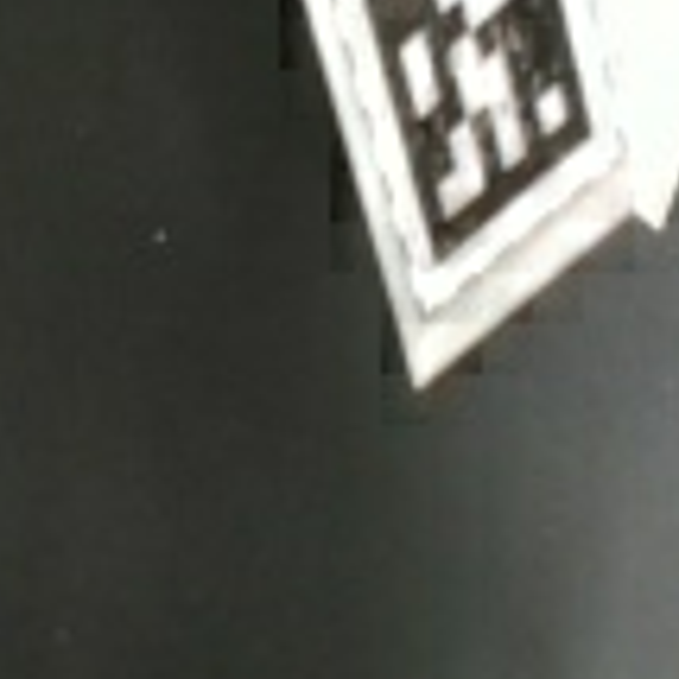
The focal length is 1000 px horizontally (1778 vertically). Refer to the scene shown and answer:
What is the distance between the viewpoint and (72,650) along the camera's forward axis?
158 millimetres

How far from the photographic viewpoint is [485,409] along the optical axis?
153 mm

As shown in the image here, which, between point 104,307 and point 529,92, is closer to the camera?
point 529,92

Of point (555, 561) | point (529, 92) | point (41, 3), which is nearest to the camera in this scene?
point (529, 92)

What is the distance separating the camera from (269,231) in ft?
0.478

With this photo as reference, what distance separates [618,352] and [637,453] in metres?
0.010

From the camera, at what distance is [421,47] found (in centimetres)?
11.1

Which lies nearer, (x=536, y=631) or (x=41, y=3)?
(x=41, y=3)

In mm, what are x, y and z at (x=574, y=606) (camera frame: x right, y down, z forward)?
(38, 24, 160)

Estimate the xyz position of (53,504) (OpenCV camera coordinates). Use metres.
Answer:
(-0.044, 0.014, 0.153)

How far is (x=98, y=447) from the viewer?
0.496 ft

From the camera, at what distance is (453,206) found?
115 mm

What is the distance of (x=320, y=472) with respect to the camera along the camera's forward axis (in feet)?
0.504

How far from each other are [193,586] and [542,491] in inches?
2.17

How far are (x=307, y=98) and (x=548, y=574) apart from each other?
58 millimetres

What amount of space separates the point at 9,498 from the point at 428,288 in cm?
7.2

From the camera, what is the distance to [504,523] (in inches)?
6.17

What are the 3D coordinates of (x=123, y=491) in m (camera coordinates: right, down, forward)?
(-0.033, 0.013, 0.153)

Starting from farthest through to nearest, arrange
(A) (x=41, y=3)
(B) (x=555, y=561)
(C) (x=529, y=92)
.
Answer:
(B) (x=555, y=561), (A) (x=41, y=3), (C) (x=529, y=92)

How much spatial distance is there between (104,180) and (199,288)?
1.6 centimetres

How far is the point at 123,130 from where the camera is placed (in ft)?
0.466

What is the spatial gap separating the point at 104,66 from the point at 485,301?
58 mm

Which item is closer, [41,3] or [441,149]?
[441,149]
